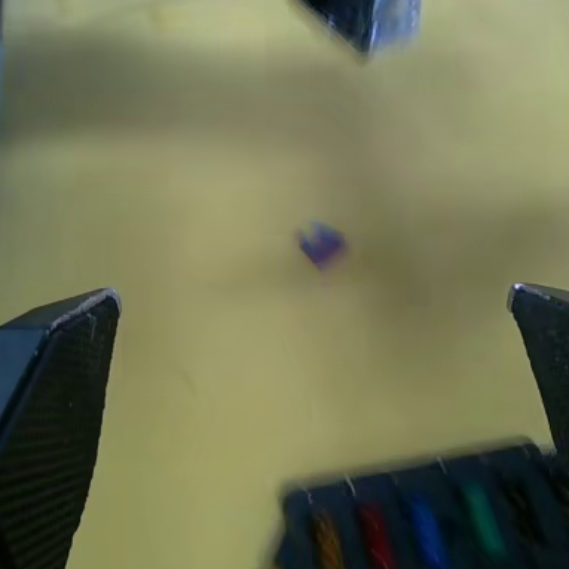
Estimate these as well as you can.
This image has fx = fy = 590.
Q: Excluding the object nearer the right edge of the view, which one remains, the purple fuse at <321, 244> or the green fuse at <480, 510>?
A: the purple fuse
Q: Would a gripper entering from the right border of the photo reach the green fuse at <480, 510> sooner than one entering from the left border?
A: yes
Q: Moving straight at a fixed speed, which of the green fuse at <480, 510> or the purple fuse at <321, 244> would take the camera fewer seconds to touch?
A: the green fuse
